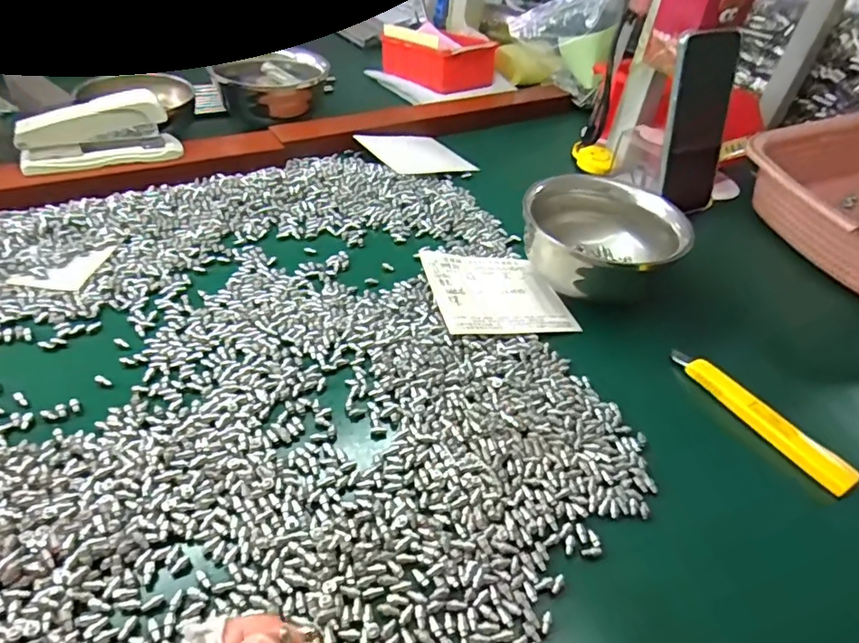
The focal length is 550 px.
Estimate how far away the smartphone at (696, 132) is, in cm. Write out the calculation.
Opposite edges: (715, 29), (684, 212)
Physical size across the line of sight ≈ 17.7 cm
Size in the image = √((715 − 684)² + (212 − 29)²) = 186 px
Distance from the camera = focal length × physical size ÷ size in the image = 550 × 17.7 ÷ 186 = 52.3 cm
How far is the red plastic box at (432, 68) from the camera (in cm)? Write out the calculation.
Opposite edges: (381, 64), (495, 63)
Physical size across the line of sight ≈ 15.2 cm
Size in the image = √((495 − 381)² + (64 − 63)²) = 114 px
Distance from the camera = focal length × physical size ÷ size in the image = 550 × 15.2 ÷ 114 = 73.3 cm
